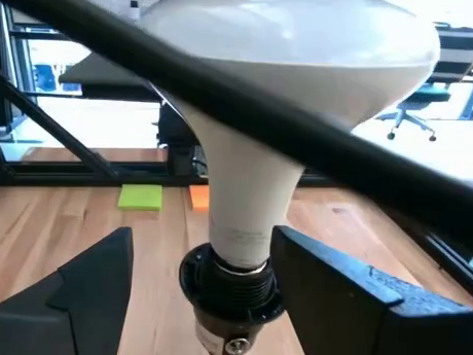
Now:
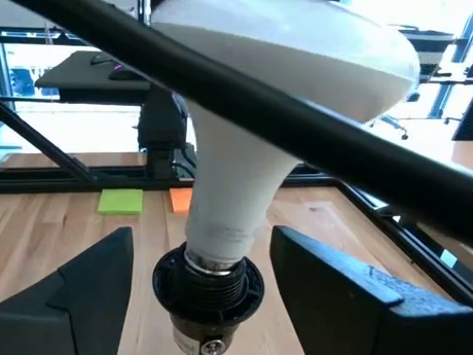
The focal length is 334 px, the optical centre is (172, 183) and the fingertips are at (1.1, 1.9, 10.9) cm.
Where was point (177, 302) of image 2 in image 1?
[203, 298]
